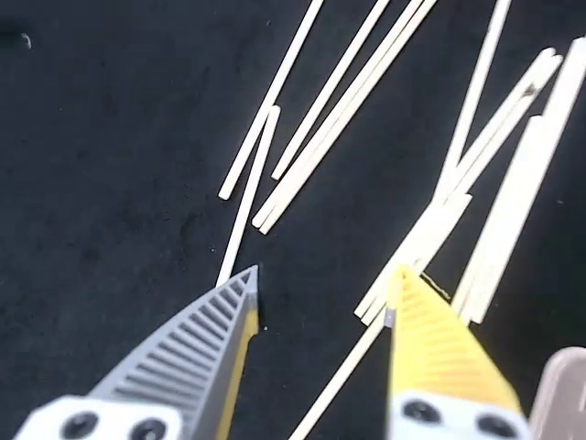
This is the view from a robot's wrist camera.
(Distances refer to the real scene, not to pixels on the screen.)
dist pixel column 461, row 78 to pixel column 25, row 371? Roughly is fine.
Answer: 287 mm
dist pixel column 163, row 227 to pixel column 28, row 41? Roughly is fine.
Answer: 139 mm
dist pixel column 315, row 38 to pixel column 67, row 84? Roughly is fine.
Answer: 147 mm
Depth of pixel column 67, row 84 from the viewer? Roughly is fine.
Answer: 241 mm
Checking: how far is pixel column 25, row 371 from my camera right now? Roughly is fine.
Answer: 214 mm
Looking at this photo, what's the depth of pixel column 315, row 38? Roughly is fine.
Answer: 249 mm
